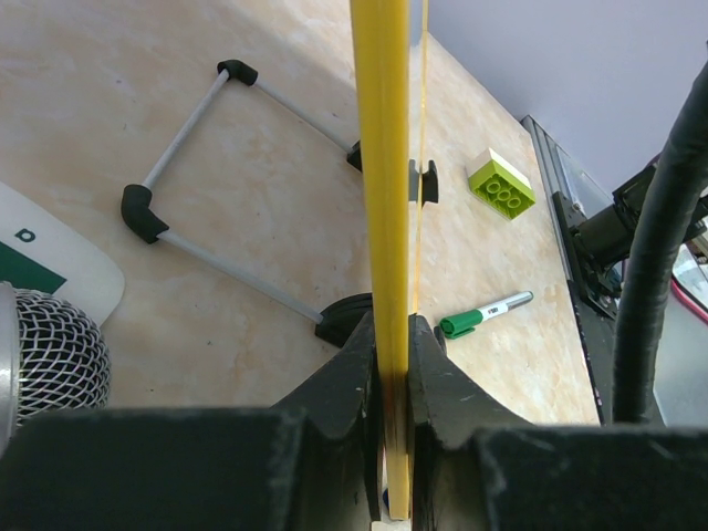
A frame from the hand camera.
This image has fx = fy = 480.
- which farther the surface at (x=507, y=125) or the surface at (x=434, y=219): surface at (x=507, y=125)
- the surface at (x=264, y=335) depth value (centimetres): 21.8
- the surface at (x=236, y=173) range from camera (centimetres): 26.1
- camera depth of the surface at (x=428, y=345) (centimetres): 11.5
